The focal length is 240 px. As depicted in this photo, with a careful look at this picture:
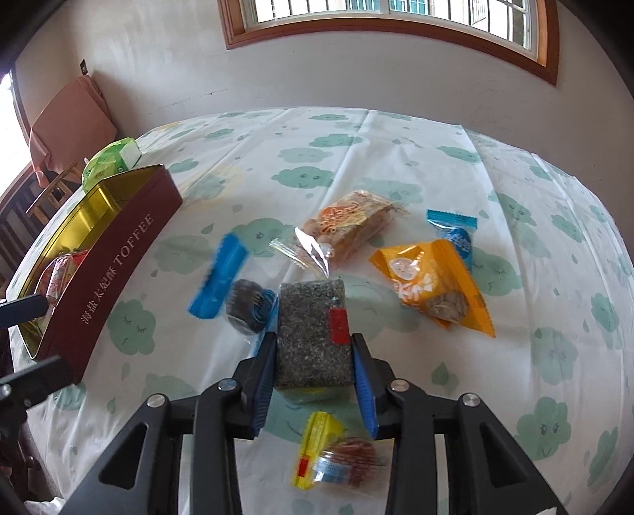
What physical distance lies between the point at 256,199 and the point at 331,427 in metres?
0.202

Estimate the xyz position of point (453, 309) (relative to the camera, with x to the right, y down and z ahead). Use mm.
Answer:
(75, 19, 113)

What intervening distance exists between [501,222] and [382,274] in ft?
0.486

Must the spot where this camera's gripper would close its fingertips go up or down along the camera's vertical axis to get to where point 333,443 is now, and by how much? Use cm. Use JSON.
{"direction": "down", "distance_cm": 3.9}

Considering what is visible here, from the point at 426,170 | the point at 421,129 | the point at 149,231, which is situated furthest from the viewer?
the point at 421,129

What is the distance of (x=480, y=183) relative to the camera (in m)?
0.220

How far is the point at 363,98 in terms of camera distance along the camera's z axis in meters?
0.854

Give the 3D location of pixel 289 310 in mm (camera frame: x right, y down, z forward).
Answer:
(-11, 18, 117)

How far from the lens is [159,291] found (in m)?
0.170

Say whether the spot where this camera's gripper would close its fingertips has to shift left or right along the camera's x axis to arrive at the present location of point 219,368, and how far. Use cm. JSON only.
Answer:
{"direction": "left", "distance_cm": 5.7}

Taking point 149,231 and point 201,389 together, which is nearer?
point 201,389

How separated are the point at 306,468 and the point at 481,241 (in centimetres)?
20.6

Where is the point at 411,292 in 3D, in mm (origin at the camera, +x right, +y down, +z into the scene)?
(55, 10, 127)

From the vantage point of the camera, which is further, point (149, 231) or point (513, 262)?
point (149, 231)

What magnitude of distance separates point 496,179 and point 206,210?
0.346m

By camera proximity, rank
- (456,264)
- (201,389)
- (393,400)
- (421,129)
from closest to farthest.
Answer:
(393,400) → (456,264) → (201,389) → (421,129)

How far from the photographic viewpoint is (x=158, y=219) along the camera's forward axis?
0.210 m

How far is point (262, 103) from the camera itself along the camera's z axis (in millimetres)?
1015

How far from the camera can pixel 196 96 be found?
1060 mm

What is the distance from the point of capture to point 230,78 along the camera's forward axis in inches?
36.65

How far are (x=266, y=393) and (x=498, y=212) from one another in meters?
0.255

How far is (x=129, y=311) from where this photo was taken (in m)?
0.160

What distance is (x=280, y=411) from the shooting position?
0.115m

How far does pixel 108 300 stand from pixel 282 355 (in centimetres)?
17.6

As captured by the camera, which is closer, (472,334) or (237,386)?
(237,386)

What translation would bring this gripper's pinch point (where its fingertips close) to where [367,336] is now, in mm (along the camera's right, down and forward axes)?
(31, -1, 7)

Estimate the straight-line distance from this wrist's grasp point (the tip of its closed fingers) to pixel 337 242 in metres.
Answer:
0.064
